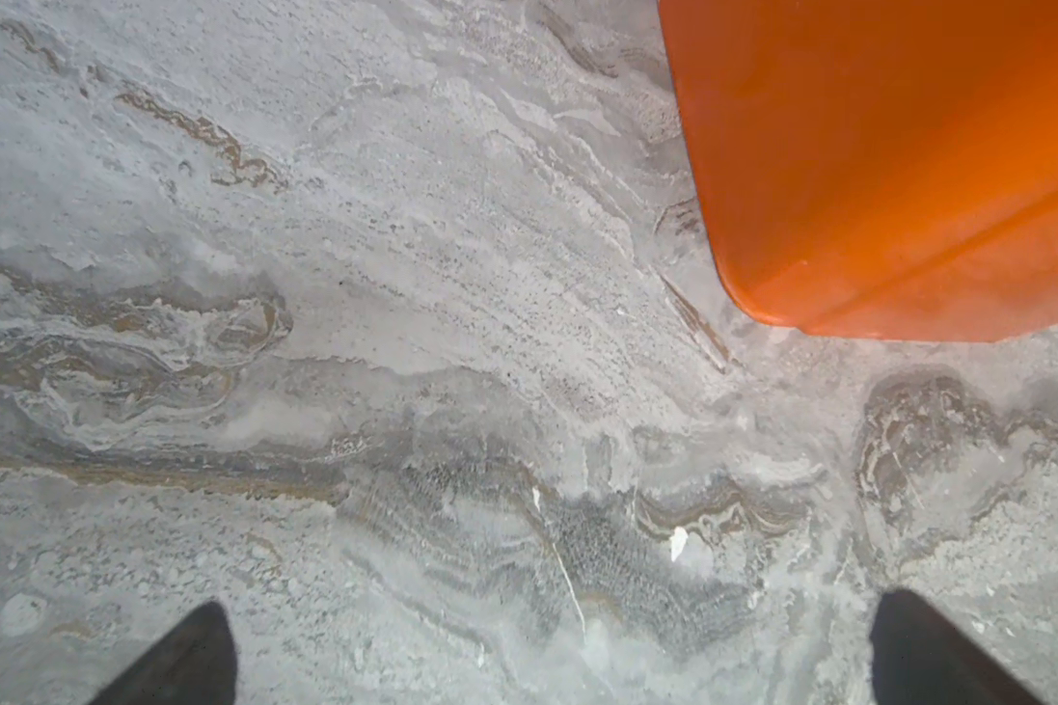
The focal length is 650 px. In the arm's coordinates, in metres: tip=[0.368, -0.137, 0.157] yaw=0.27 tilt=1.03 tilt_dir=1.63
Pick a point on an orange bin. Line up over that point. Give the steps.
Orange bin: at (973, 154)
Spot straight below the gripper: (395, 658)
Offset right in the picture ~ 0.152 m
Offset up in the picture ~ 0.133 m
Picture right, in the arm's axes = (cos(yaw), sin(yaw)) = (cos(0.27), sin(0.27)) = (0.964, 0.267)
Picture up, in the arm's axes = (-sin(yaw), cos(yaw)) = (-0.267, 0.964)
Move = offset right * picture right + offset up * picture up = 0.152 * (0.964, 0.267) + 0.133 * (-0.267, 0.964) = (0.111, 0.169) m
New position = tip + move = (0.368, -0.137) + (0.111, 0.169) = (0.479, 0.032) m
Length of the move = sqrt(0.111**2 + 0.169**2) = 0.202 m
Lined up to begin with (within 0.02 m)? 0.202 >= 0.02, so no
